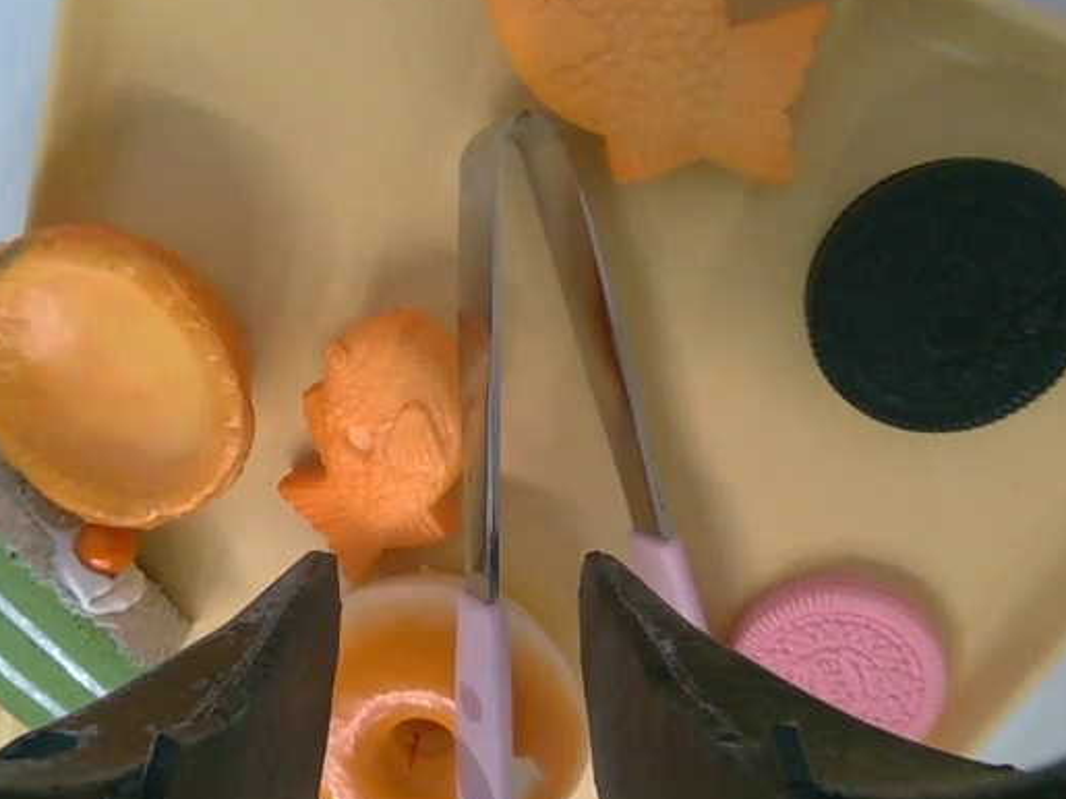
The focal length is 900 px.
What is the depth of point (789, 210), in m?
0.160
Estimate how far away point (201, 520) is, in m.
0.214
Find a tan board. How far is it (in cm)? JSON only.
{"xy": [276, 98], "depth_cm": 17.2}
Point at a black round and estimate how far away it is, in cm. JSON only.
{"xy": [957, 274], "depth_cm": 14.9}
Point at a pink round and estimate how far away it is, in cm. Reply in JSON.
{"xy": [837, 632], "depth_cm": 18.4}
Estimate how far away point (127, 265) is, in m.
0.162
